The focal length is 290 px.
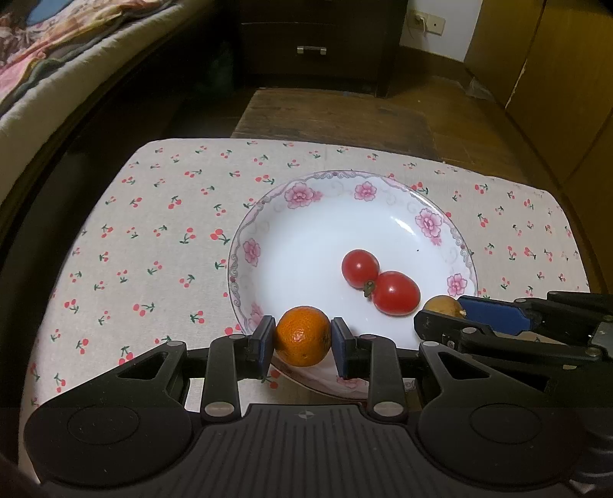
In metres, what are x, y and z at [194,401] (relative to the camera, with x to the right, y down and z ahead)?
(-0.077, 0.099, 0.170)

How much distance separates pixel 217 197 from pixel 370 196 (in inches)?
5.75

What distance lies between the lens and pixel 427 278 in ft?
0.724

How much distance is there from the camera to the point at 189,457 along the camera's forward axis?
43 millimetres

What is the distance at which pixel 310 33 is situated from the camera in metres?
0.689

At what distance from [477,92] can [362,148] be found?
1092 millimetres

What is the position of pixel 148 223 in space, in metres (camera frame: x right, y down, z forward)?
(-0.151, -0.033, 0.245)

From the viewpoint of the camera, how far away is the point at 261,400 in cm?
17.6

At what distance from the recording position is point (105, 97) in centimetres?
28.0

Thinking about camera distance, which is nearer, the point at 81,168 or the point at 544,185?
the point at 81,168

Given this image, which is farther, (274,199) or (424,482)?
(274,199)

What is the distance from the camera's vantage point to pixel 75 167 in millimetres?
248

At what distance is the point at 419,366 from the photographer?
3.56 inches

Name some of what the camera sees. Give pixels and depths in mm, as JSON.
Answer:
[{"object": "orange mandarin", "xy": [303, 335], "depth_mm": 138}, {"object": "cherry-print cloth", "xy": [153, 238], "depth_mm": 237}, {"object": "white flowered plate", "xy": [307, 195], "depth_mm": 243}]

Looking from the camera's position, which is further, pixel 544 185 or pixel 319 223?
pixel 544 185

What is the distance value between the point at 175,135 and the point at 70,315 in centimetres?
46.4

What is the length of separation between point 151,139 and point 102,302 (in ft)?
1.146

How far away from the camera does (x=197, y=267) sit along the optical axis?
8.86 inches
